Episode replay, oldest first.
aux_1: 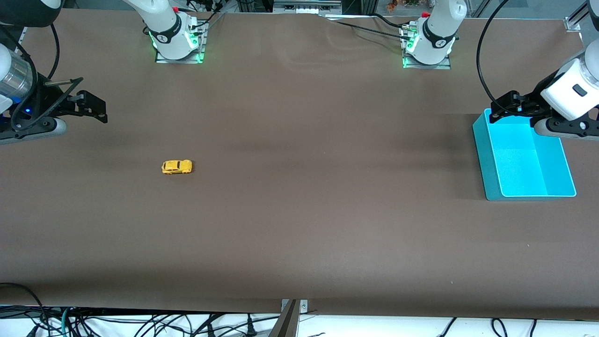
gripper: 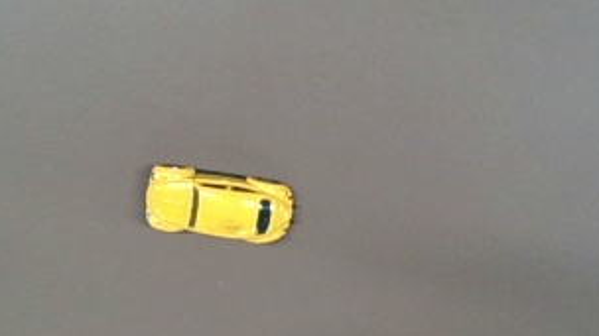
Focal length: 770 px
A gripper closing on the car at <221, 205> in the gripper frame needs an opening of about 0.045 meters.
